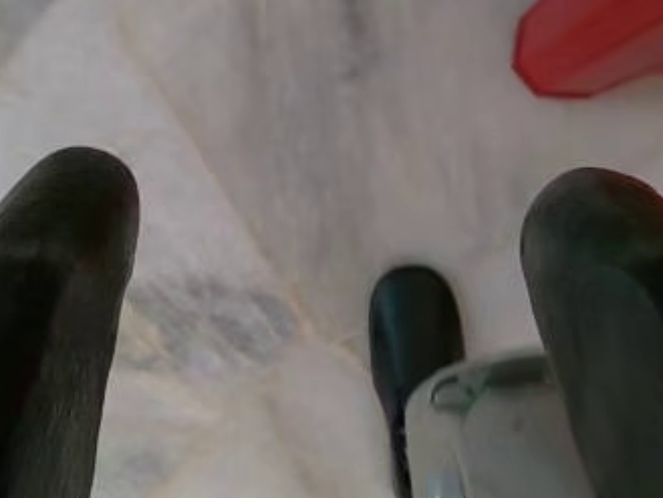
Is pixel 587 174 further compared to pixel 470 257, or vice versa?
pixel 470 257

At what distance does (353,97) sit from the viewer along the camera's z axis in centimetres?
65.6

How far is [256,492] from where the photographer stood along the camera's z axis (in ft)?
2.254

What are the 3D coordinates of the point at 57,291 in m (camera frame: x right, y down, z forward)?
(-0.024, 0.004, 0.071)

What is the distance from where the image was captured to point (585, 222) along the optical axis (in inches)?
3.68

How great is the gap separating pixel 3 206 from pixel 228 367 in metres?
0.600

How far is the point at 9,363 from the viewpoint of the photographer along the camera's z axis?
0.063m

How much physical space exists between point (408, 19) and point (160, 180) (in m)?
0.239

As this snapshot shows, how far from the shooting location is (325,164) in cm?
66.2

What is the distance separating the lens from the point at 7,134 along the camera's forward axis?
66.8 centimetres

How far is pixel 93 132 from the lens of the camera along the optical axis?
0.665 m

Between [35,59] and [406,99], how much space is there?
0.309 metres

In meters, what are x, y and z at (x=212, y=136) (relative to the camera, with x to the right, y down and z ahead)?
(-0.098, -0.092, 0.662)

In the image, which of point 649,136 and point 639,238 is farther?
point 649,136

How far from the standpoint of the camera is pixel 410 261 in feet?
2.186

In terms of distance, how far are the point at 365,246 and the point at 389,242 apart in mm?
19

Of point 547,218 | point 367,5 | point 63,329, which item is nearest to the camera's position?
point 63,329

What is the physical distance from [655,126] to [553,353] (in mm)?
606

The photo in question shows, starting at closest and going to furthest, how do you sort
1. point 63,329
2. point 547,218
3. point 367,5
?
point 63,329
point 547,218
point 367,5

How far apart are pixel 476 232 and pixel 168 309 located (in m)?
0.256

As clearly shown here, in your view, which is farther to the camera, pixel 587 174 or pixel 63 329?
pixel 587 174

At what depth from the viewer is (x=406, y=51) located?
65.2 cm

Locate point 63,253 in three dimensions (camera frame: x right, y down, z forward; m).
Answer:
(-0.026, 0.000, 0.077)
